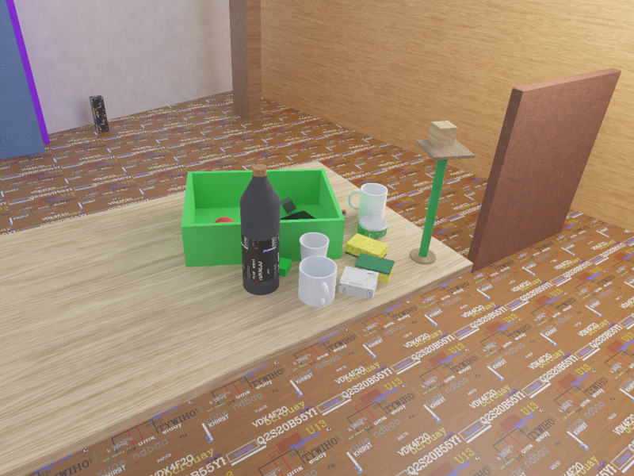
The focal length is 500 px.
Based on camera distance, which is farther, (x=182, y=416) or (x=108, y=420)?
(x=182, y=416)

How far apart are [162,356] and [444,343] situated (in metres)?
1.415

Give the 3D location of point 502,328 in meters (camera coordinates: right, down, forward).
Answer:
(0.827, 0.400, 2.208)

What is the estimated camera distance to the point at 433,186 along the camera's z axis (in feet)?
3.986

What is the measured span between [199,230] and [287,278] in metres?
0.243

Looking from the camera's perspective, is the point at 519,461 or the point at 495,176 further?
the point at 495,176

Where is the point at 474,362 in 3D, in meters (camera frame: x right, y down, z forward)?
(0.642, 0.509, 2.024)

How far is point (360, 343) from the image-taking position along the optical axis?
208.4 cm

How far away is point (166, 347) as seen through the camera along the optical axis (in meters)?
1.018

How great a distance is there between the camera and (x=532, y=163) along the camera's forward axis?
7.728 feet

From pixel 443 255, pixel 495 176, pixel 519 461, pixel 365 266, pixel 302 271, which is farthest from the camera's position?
pixel 495 176

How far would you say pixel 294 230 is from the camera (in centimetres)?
124.1

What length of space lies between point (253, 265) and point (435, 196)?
0.478 metres

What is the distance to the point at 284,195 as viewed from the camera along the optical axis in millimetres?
1510

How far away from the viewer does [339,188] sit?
165.2cm

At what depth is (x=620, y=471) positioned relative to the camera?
5.412 ft

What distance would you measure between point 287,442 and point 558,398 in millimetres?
1046
